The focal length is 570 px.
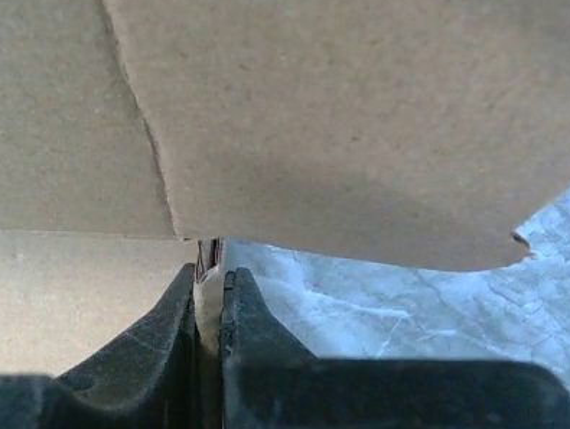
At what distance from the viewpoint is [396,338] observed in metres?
0.175

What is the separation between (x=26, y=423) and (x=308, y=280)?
14.2 cm

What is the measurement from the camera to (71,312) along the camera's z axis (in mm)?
166

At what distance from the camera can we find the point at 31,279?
6.37 inches

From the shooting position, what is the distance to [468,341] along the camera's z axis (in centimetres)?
17.3

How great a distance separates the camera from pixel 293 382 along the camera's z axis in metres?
0.037

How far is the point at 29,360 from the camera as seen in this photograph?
17.1 centimetres

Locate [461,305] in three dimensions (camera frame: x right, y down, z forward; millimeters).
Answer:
(51, 26, 170)

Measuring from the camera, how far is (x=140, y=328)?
98mm

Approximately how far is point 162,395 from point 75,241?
0.334 feet

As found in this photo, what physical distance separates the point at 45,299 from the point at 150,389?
4.47 inches

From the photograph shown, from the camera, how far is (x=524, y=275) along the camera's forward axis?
0.165 m

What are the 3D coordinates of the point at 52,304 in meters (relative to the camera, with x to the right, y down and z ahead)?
(-0.069, 0.027, 0.165)

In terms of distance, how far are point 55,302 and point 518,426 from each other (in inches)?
6.03

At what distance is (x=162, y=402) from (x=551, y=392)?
4.4 centimetres

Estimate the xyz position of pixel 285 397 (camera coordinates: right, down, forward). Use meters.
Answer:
(0.000, 0.012, 0.036)

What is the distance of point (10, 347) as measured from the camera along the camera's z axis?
169mm
